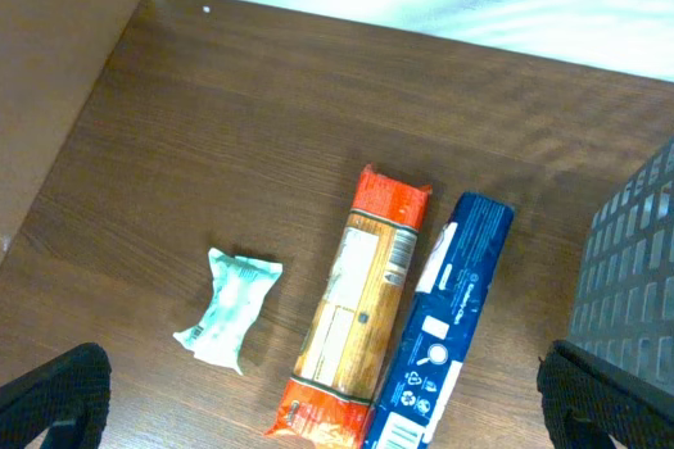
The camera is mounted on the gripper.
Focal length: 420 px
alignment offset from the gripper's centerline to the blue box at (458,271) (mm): right 110, then down 144
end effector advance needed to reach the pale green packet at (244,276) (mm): 305
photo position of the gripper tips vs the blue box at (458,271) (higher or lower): lower
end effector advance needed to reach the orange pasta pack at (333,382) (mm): 224
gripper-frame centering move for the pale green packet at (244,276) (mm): left 104, then down 182
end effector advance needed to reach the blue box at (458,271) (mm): 258
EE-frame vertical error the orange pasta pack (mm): down 251
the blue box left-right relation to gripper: right
